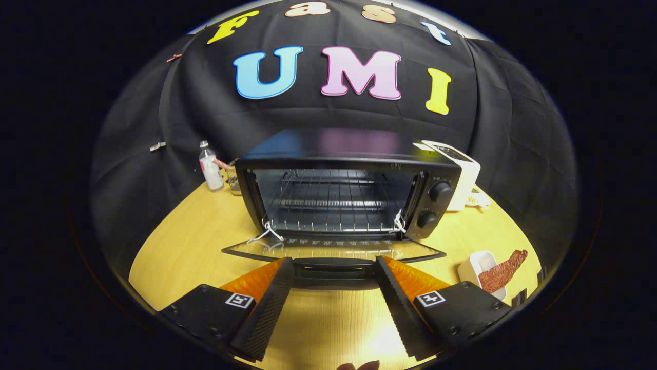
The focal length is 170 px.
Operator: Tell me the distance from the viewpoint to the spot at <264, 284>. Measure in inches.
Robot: 3.5 inches
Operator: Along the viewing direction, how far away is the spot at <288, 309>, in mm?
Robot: 184 millimeters
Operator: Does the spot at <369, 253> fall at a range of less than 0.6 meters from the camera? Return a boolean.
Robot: true
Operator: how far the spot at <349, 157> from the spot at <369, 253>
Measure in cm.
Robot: 19.2 centimeters
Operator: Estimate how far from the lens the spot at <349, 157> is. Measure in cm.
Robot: 19.8 centimeters
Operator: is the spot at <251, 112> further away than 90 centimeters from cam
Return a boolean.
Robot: false
